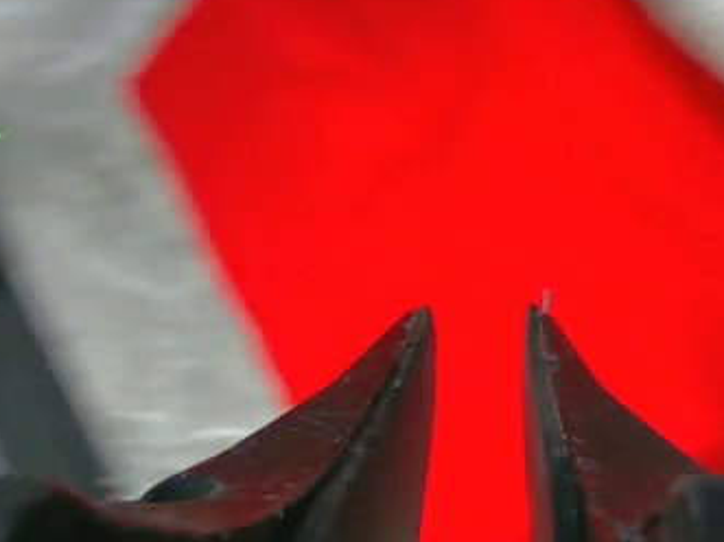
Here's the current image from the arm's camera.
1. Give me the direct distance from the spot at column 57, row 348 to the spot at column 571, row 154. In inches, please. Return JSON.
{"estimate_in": 13.9}
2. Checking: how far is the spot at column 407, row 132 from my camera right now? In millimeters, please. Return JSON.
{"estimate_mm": 302}
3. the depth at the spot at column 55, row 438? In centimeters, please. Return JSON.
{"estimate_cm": 53.2}
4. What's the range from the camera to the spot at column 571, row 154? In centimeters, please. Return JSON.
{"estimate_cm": 25.9}
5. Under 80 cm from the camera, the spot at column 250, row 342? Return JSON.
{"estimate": true}
